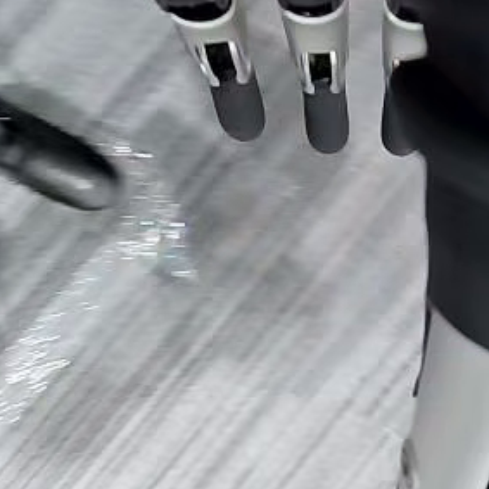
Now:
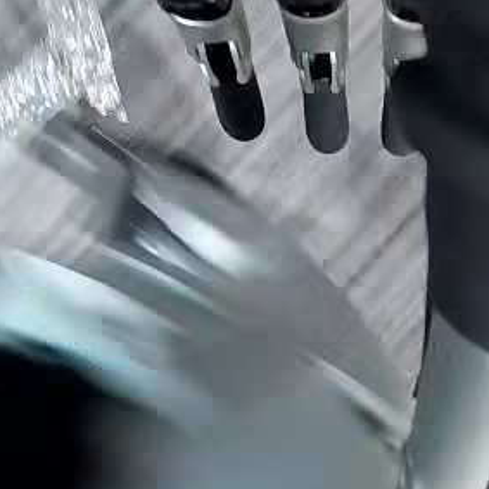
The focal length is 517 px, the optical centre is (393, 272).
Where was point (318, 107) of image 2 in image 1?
on the gripper
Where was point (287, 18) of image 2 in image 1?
on the gripper
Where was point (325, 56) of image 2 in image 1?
on the gripper
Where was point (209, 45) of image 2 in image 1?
on the gripper
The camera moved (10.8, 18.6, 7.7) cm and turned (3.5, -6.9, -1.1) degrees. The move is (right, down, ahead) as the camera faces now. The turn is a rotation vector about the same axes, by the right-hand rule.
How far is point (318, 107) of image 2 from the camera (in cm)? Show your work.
Match in image 1: it moves with the camera, so can't triangulate
Depth by eye: about 19.6 cm
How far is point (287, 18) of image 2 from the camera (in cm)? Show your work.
Match in image 1: it moves with the camera, so can't triangulate
Depth by eye: about 15.9 cm
